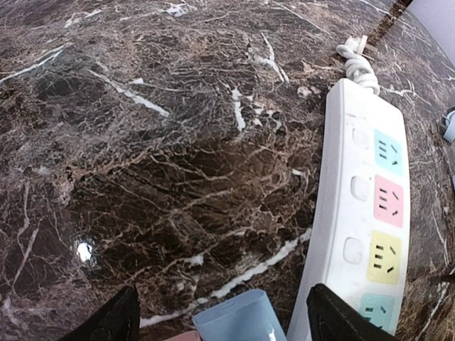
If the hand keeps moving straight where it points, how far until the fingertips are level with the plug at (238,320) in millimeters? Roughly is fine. approx. 6 millimeters
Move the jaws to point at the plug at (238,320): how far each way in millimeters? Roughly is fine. right: 6 millimeters and down: 27 millimeters
